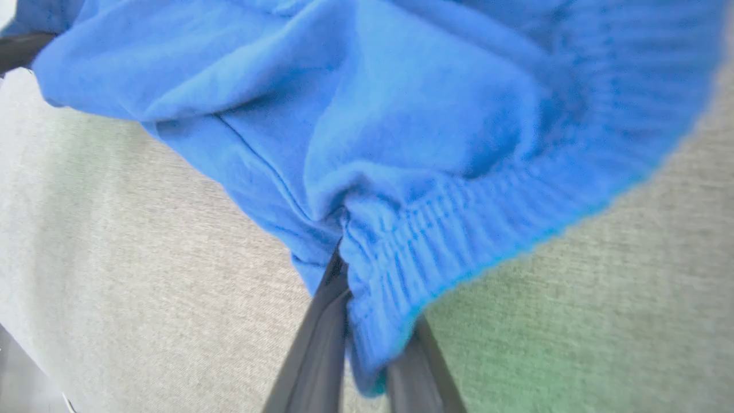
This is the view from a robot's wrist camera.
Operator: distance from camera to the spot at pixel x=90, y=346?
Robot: approximately 7.7 inches
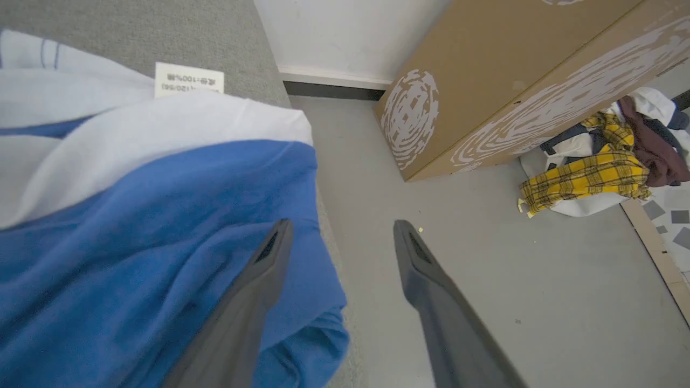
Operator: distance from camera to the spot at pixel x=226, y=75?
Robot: approximately 7.5 inches
